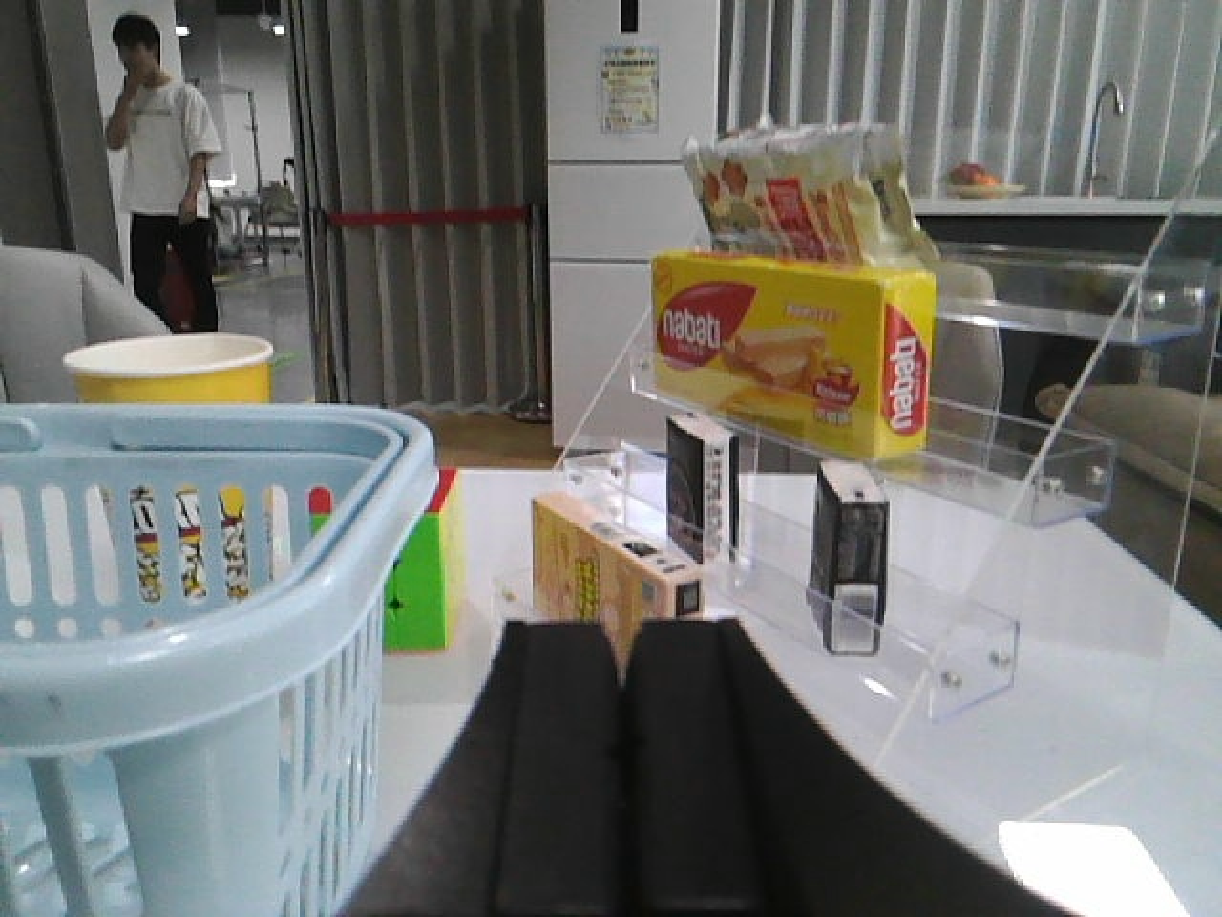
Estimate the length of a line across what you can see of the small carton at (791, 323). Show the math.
True size ≈ 9.4 cm
Edge pixels: (782, 434), (796, 263)
Apparent size = √((796 − 782)² + (434 − 263)²) = 172 px
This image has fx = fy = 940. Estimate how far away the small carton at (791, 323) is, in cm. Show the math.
Depth = focal length × true size ÷ apparent size = 940 × 9.4 ÷ 172 = 51.4 cm
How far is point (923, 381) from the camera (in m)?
0.476
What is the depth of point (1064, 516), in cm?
40.1
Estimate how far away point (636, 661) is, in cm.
10.6
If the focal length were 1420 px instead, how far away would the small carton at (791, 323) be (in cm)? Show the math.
Depth = focal length × true size ÷ apparent size = 1420 × 9.4 ÷ 172 = 77.6 cm
